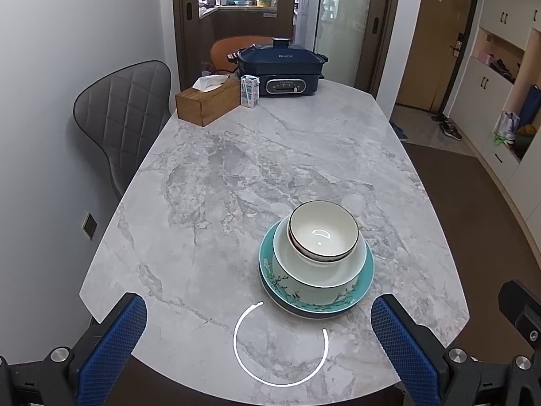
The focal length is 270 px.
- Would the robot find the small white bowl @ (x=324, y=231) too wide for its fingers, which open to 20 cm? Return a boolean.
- false
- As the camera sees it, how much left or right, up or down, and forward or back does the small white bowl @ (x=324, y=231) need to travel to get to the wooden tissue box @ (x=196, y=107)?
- left 30.0 cm, up 36.5 cm and forward 34.5 cm
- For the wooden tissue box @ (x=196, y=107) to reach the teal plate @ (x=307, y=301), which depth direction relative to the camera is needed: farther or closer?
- closer
